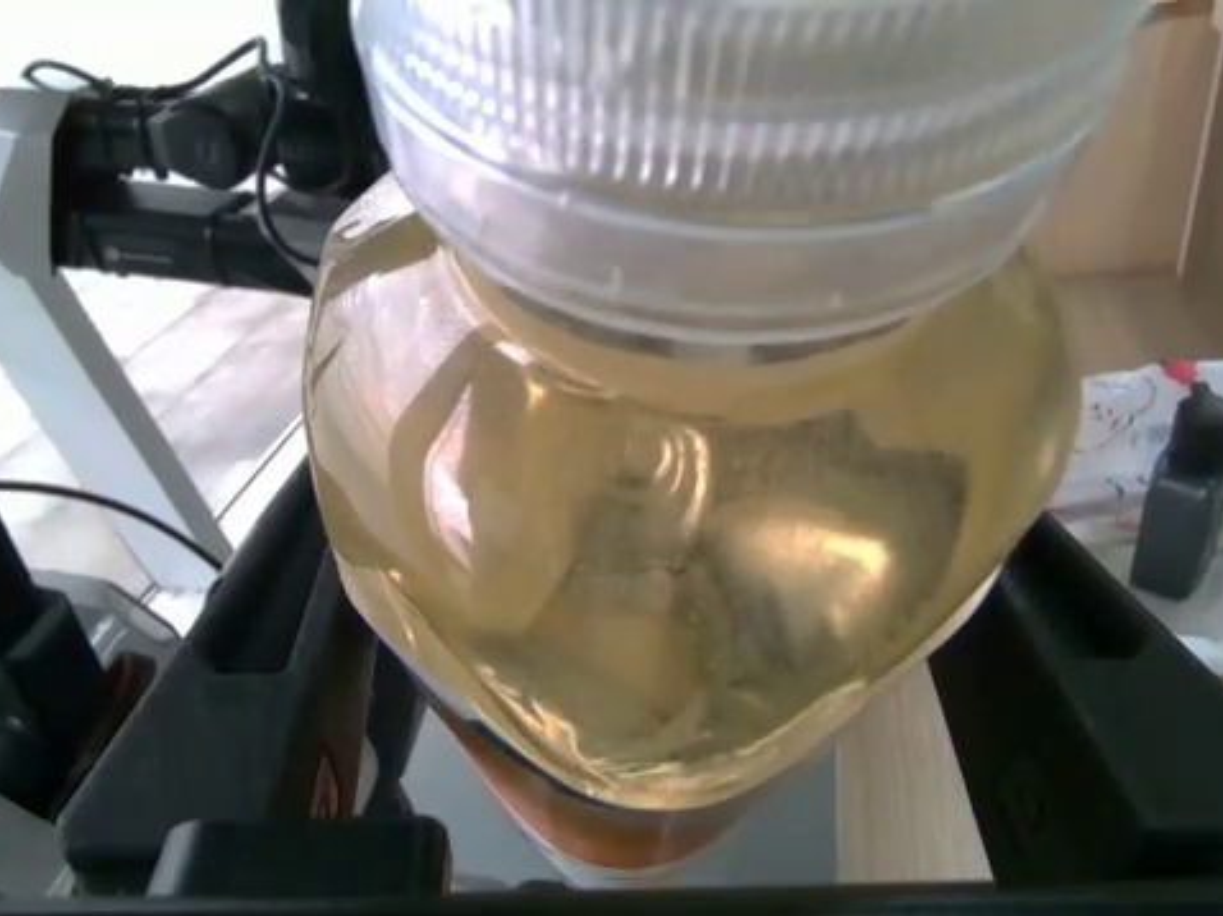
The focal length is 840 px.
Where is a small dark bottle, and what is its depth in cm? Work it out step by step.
Location: (1191, 484)
Endpoints: (1161, 593), (1215, 396)
Size in the image = sqrt((1215 - 1161)^2 + (593 - 396)^2) = 204 px
Actual size: about 12.9 cm
Distance = focal length * actual size / size in the image = 840 * 12.9 / 204 = 53.1 cm
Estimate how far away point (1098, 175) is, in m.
0.805
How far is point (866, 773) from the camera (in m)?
0.502
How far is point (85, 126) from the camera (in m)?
0.568
